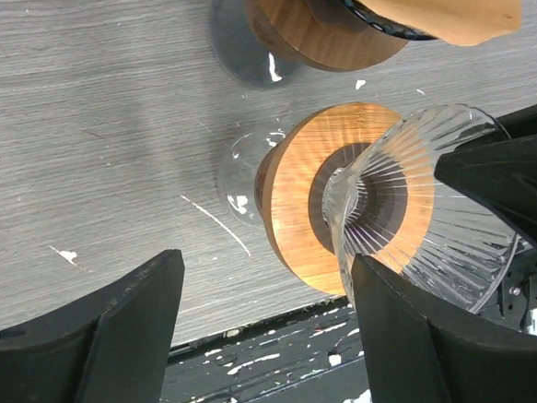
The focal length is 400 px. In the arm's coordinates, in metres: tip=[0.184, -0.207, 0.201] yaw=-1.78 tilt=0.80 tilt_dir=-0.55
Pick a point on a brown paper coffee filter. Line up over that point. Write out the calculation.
Brown paper coffee filter: pixel (464, 17)
Spot straight below the gripper: (191, 208)
Offset right in the image ≈ 0.059 m
Offset up in the image ≈ 0.085 m
Image right, in the arm's axes = (cos(yaw), sin(yaw)) = (cos(-1.78), sin(-1.78)) = (-0.208, -0.978)
Image up, in the arm's axes = (-sin(yaw), cos(yaw)) = (0.978, -0.208)
Move = offset right × image right + offset up × image up = 0.059 × (-0.208, -0.978) + 0.085 × (0.978, -0.208) = (0.071, -0.075) m
Goal = tip + move = (0.184, -0.207) + (0.071, -0.075) = (0.255, -0.282) m
Distance to move = √(0.071² + (-0.075)²) = 0.103 m
Lined up before moving (within 0.02 m)? 0.103 ≥ 0.02, so no
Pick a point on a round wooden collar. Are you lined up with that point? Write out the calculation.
Round wooden collar: pixel (343, 129)
Spot straight below the gripper: (191, 208)
Offset right in the image ≈ 0.053 m
Offset up in the image ≈ 0.053 m
Image right, in the arm's axes = (cos(yaw), sin(yaw)) = (cos(-1.78), sin(-1.78)) = (-0.208, -0.978)
Image up, in the arm's axes = (-sin(yaw), cos(yaw)) = (0.978, -0.208)
Move = offset right × image right + offset up × image up = 0.053 × (-0.208, -0.978) + 0.053 × (0.978, -0.208) = (0.041, -0.063) m
Goal = tip + move = (0.184, -0.207) + (0.041, -0.063) = (0.225, -0.270) m
Distance to move = √(0.041² + (-0.063)²) = 0.075 m
Lined up (within 0.02 m)? 0.075 ≥ 0.02, so no
